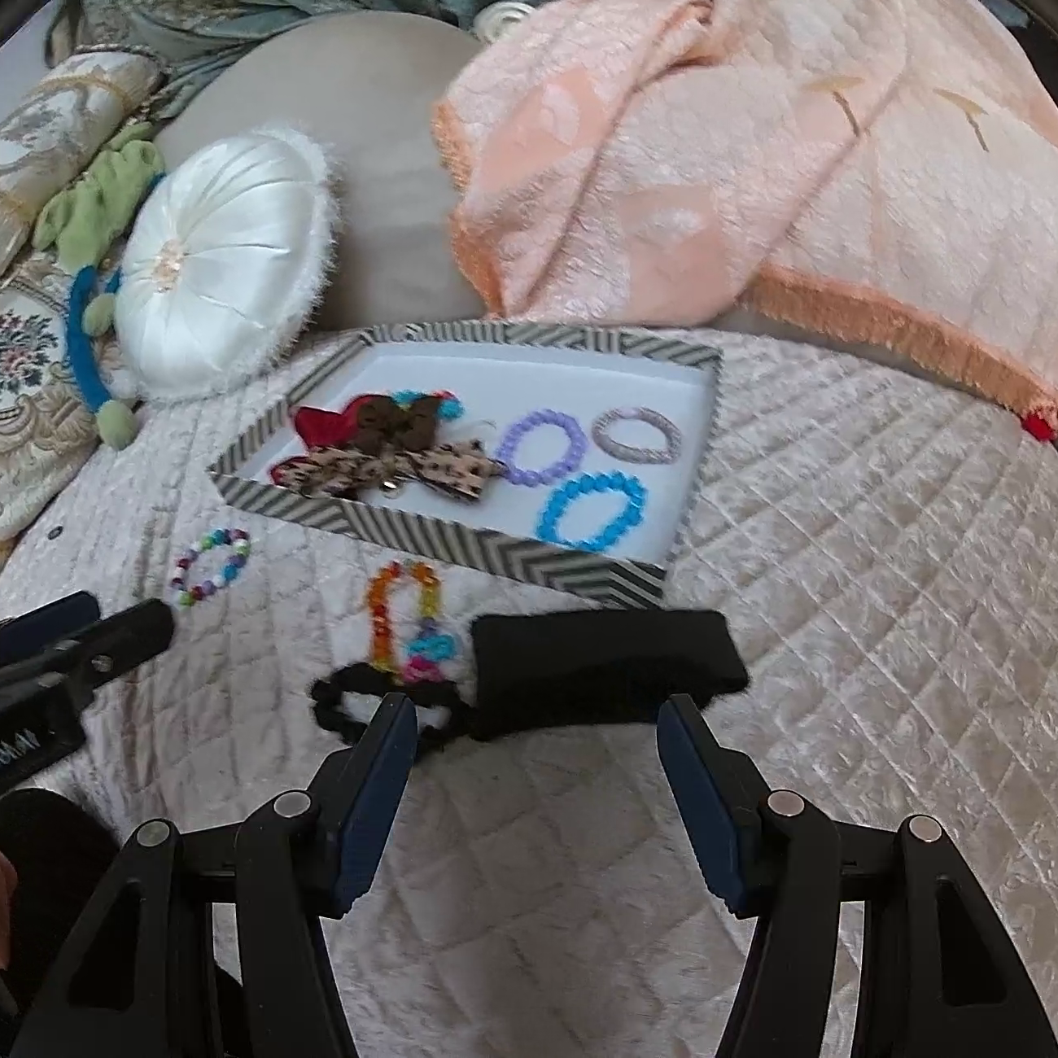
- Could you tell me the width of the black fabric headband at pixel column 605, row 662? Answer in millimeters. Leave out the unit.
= 46
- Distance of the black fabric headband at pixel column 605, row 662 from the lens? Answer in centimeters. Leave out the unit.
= 18.4
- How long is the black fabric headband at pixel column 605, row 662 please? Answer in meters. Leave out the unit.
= 0.103
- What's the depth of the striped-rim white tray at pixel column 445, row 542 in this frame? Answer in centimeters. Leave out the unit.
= 25.5
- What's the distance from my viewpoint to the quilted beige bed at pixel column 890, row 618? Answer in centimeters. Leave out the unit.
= 21.5
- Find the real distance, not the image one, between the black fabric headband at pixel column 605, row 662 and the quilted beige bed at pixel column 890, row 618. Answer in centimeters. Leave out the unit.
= 16.6
